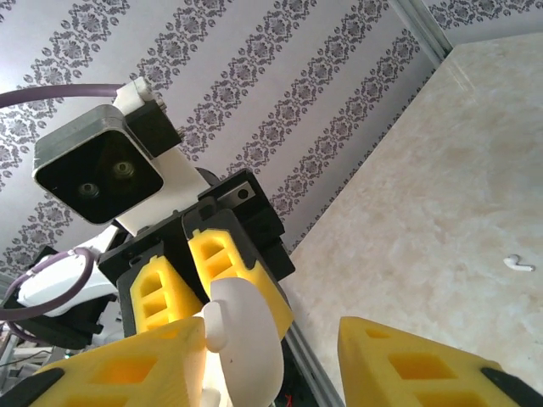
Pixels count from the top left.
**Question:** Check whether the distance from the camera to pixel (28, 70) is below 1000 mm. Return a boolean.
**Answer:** True

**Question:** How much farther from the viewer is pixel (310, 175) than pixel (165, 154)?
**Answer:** Around 663 mm, I think.

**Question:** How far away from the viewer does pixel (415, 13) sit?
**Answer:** That's 764 mm.

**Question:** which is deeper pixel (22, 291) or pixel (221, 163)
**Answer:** Pixel (221, 163) is further away.

